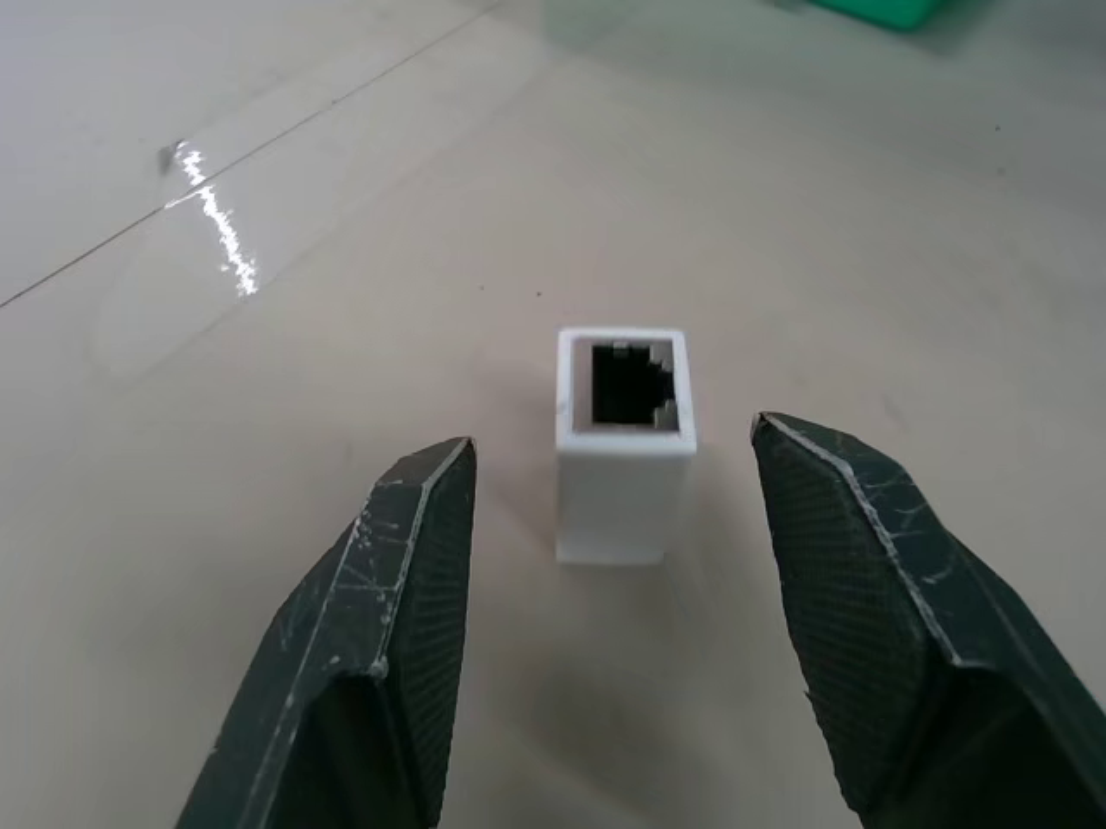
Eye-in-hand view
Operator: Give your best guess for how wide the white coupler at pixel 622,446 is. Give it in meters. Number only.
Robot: 0.016
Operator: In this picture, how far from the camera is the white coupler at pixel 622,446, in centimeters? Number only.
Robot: 8.2
